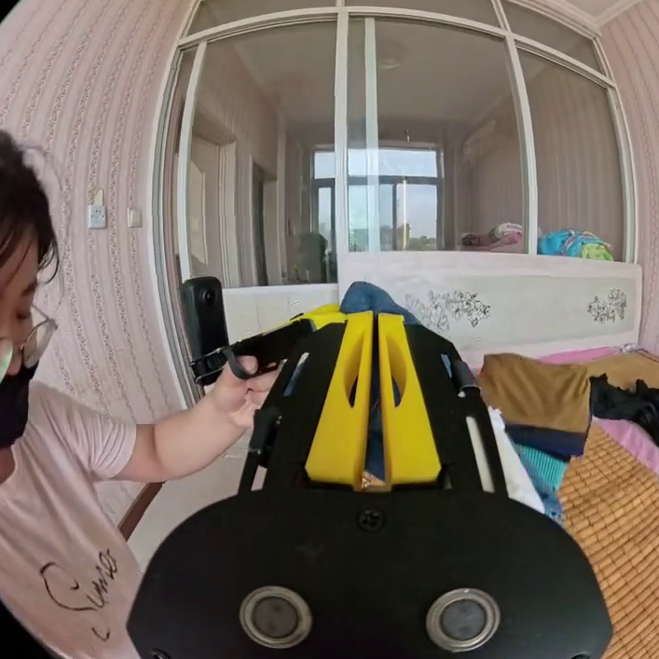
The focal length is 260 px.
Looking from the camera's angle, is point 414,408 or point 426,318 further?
point 426,318

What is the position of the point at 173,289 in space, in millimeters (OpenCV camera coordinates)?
(-927, -220, 1423)

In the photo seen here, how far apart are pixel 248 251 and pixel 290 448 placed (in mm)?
1539

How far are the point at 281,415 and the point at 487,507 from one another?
5.9 cm

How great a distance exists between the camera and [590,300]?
3.053 feet

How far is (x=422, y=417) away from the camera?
6.9 cm

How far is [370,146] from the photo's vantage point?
0.988m

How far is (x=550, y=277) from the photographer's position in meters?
0.947

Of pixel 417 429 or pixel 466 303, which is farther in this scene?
pixel 466 303

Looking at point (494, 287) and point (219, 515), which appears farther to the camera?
point (494, 287)

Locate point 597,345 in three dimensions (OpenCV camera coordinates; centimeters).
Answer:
(148.0, 11.8, 96.5)

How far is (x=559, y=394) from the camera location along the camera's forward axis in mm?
453

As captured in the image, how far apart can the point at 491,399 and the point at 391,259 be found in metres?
0.674

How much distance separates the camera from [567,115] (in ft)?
2.765

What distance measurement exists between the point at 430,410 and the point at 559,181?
1.994 m

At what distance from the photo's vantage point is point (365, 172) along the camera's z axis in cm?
103.7

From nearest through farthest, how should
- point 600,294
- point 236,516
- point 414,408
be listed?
point 236,516 < point 414,408 < point 600,294

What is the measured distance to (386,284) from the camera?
1.032 m

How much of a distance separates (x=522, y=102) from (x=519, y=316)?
113.6 centimetres

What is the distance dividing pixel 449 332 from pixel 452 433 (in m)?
1.095

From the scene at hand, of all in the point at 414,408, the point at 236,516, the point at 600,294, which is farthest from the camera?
the point at 600,294

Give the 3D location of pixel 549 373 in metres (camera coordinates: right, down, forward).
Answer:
(0.553, 0.123, 0.513)

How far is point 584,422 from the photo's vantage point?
1.246 ft
